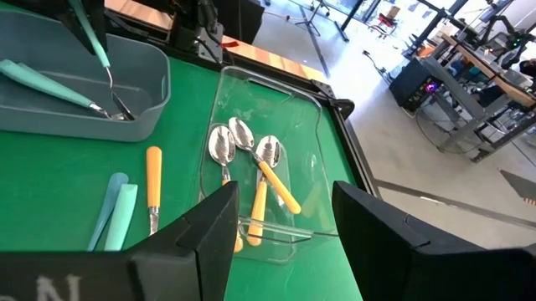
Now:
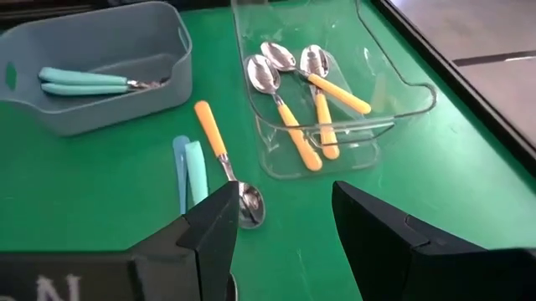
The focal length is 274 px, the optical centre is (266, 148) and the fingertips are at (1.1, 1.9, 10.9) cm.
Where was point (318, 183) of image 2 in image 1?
[234, 264]
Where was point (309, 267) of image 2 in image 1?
out of view
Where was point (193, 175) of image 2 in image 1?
[117, 218]
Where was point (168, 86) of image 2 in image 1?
[132, 124]
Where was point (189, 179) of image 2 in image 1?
[111, 220]
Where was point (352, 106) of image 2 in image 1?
[286, 203]
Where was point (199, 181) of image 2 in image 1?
[120, 225]
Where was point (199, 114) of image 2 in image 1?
[149, 160]
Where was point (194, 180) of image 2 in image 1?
[116, 223]
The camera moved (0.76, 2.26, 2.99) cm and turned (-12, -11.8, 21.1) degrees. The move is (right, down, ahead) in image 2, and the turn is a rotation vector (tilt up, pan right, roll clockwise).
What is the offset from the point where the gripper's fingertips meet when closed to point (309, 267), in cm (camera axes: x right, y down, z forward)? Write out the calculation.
In image 1: out of view, so can't triangulate
Depth: about 25.4 cm
Right of the camera = (x - centre x) * depth / focal length = (309 - 266) * 25.4 / 274 = 4.0 cm
Down from the camera = (y - centre y) * depth / focal length = (267 - 148) * 25.4 / 274 = 11.0 cm
Offset = (right, down, depth) - fingertips = (4.0, 11.0, 25.4) - (1.1, 1.9, 10.9) = (2.9, 9.1, 14.5) cm
If I closed now, would that point be between the fingertips? no
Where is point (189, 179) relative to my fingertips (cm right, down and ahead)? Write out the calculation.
In image 1: (111, 220)
Lens distortion: small, but the point shifts too little to triangulate reliably
Depth: about 29.6 cm
Right of the camera = (x - centre x) * depth / focal length = (189 - 266) * 29.6 / 274 = -8.3 cm
Down from the camera = (y - centre y) * depth / focal length = (179 - 148) * 29.6 / 274 = 3.3 cm
Offset = (right, down, depth) - fingertips = (-8.3, 3.3, 29.6) - (1.1, 1.9, 10.9) = (-9.4, 1.4, 18.7) cm
If I closed now, would that point be between the fingertips? no
